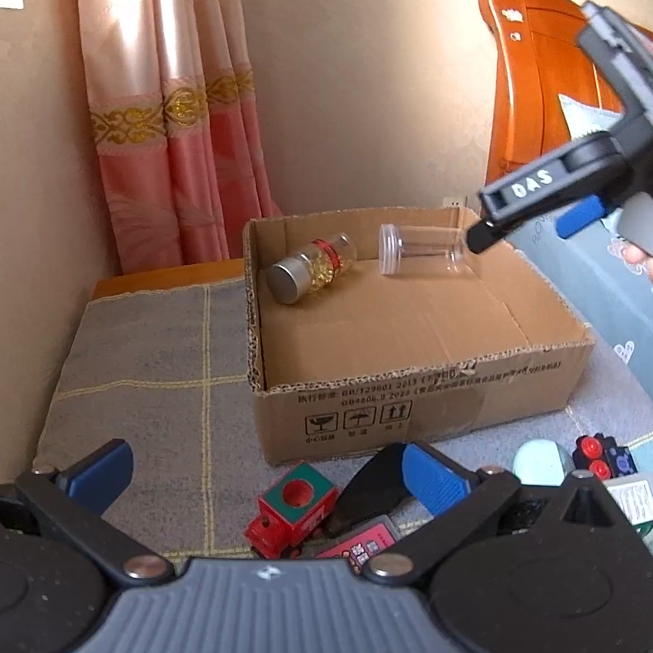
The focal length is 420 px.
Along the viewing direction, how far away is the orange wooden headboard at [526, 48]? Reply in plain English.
The depth of the orange wooden headboard at [526, 48] is 72.8cm.
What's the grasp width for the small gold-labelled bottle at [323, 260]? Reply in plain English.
The width of the small gold-labelled bottle at [323, 260] is 4.2cm.
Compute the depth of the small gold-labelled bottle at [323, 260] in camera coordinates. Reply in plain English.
The camera sees the small gold-labelled bottle at [323, 260] at a depth of 38.7cm.
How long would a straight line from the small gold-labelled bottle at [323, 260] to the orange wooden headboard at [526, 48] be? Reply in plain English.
A straight line from the small gold-labelled bottle at [323, 260] to the orange wooden headboard at [526, 48] would be 100.2cm long.
